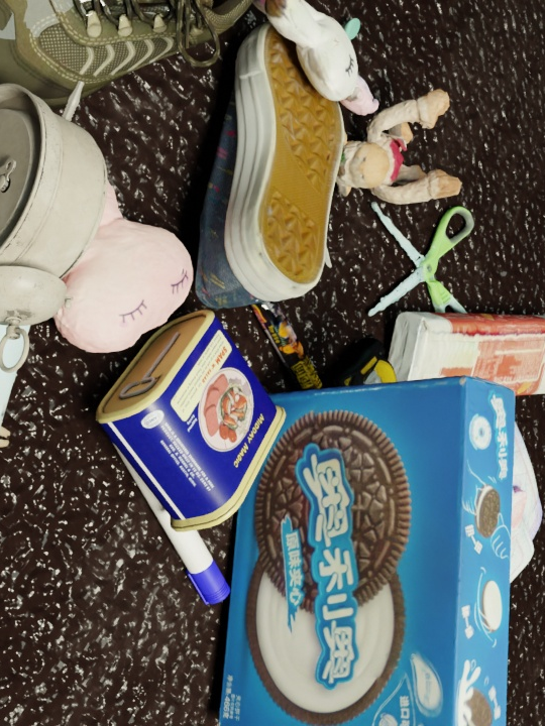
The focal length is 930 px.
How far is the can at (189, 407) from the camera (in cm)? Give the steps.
Edge pixels: (137, 352), (244, 500)
Real size across the line of sight ~ 11.7 cm
Apparent size = sqrt((244 - 137)**2 + (500 - 352)**2) = 183 px
Distance = focal length * real size / apparent size = 930 * 11.7 / 183 = 59.5 cm
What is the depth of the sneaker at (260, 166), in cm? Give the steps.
Edge pixels: (267, 23), (224, 308)
Real size across the line of sight ~ 19.8 cm
Apparent size = sqrt((267 - 224)**2 + (308 - 23)**2) = 288 px
Distance = focal length * real size / apparent size = 930 * 19.8 / 288 = 63.9 cm
